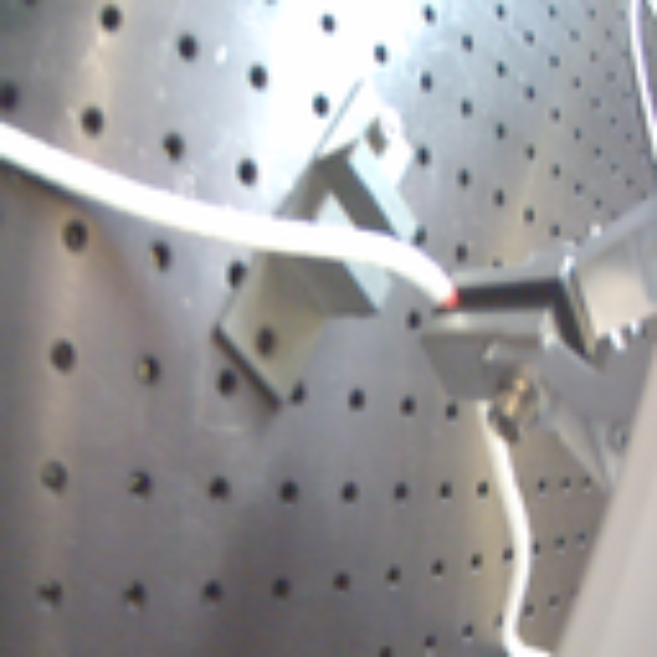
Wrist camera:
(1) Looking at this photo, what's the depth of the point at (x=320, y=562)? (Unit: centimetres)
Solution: 17.6 cm
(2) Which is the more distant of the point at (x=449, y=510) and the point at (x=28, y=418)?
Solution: The point at (x=449, y=510)
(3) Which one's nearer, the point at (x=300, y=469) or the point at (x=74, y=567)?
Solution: The point at (x=74, y=567)
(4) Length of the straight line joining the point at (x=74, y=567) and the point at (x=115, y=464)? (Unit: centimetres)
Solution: 2.5 cm
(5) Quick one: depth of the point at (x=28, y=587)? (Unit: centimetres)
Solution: 12.2 cm
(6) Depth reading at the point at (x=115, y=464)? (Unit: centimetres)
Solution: 13.7 cm
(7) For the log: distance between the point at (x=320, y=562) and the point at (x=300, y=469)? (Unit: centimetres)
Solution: 2.6 cm
